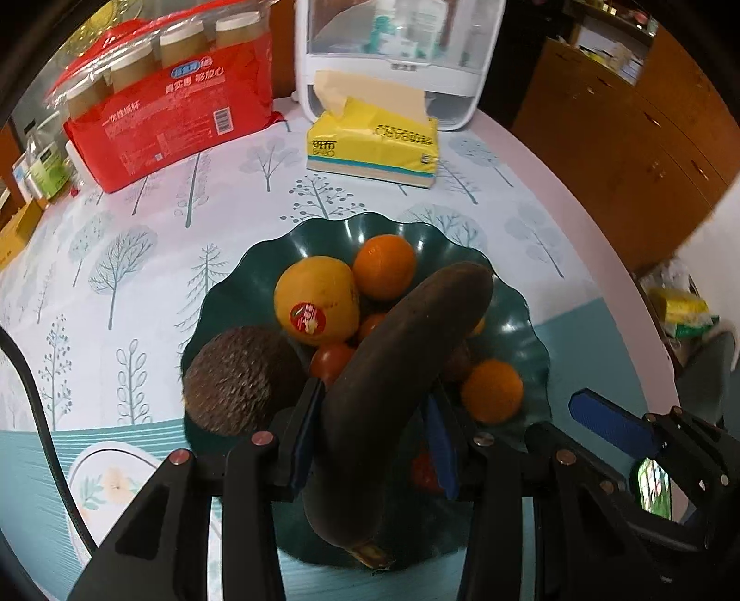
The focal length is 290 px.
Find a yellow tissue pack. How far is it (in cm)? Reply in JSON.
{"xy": [360, 138], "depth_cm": 23.4}
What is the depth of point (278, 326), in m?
0.185
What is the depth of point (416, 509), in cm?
13.6
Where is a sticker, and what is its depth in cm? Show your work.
Location: (306, 318)
Endpoints: (290, 312), (325, 324)
Apparent size = sqrt((325 - 290)^2 + (324 - 312)^2) = 37 px
True size: about 2.0 cm
Distance from the camera = focal length * true size / apparent size = 290 * 2.0 / 37 = 15.7 cm
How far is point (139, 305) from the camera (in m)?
0.186
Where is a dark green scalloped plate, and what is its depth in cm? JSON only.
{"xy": [422, 526], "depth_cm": 12.7}
